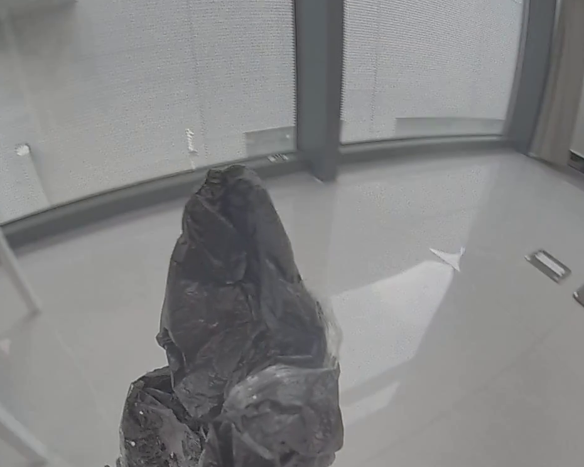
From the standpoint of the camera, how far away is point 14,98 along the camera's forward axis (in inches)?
27.24

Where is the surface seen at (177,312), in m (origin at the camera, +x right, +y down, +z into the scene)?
(-0.029, 0.020, 0.078)

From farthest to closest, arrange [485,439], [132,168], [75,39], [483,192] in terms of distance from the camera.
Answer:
[483,192] → [132,168] → [75,39] → [485,439]

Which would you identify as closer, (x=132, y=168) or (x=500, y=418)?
(x=500, y=418)

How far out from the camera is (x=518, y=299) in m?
0.693

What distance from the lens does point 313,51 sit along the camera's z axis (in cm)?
100.1

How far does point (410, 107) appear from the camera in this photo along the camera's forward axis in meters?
1.414

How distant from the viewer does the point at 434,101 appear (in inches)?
58.03

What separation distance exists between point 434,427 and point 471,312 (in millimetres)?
298

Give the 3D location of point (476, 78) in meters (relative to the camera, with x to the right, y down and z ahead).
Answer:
(0.940, -0.803, 1.548)

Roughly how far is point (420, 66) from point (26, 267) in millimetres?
1624

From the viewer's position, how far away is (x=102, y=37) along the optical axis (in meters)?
0.763

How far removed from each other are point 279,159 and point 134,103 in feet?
1.685

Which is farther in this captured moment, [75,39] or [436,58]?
[436,58]

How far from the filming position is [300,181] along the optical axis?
3.852 feet

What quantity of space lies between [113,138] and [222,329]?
1.021 meters

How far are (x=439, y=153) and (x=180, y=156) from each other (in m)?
1.171

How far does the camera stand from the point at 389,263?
0.776 metres

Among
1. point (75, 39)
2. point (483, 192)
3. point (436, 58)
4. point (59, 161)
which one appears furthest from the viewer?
point (436, 58)

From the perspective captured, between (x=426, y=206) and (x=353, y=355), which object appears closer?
(x=353, y=355)

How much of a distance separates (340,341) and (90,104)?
913 millimetres

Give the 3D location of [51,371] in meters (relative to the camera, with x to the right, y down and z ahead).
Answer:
(-0.432, 0.237, 0.446)

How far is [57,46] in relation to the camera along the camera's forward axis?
0.705 meters
